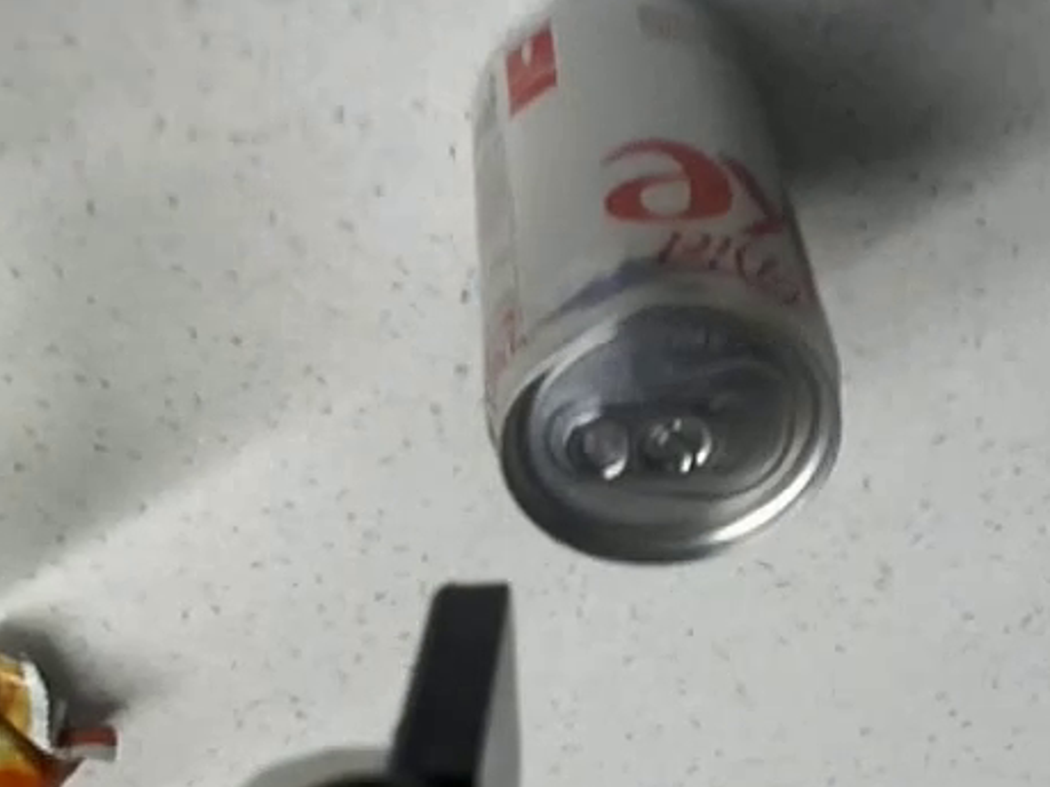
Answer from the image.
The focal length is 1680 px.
How much jaw opening does the can require in mm?
Looks like 52 millimeters.
